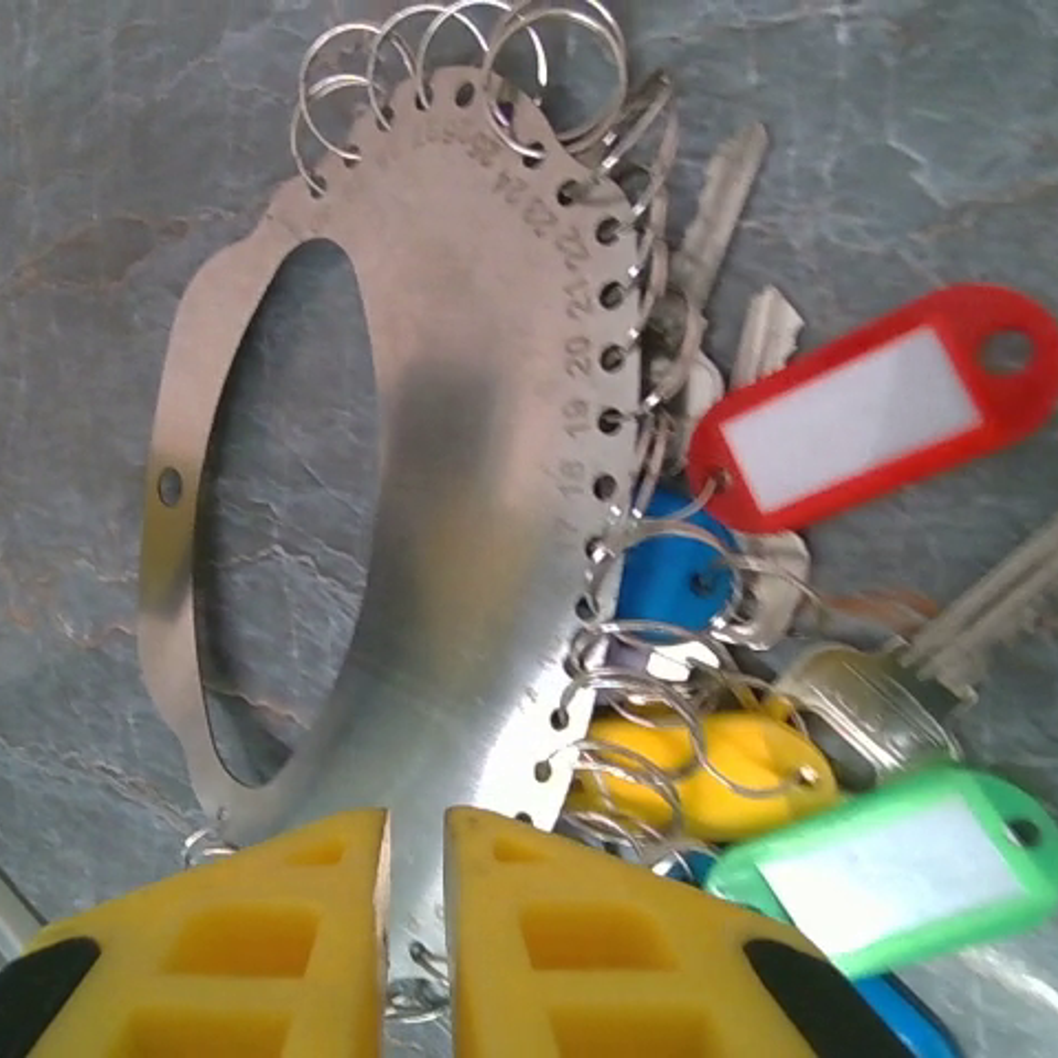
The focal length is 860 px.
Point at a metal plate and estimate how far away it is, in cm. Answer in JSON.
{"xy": [483, 276], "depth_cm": 14.6}
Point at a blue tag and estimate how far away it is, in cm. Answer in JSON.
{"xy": [679, 583], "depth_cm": 13.1}
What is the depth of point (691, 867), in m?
0.137
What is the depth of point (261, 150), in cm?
18.6
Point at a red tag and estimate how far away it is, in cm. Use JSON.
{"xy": [900, 402], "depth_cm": 11.6}
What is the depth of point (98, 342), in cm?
22.6
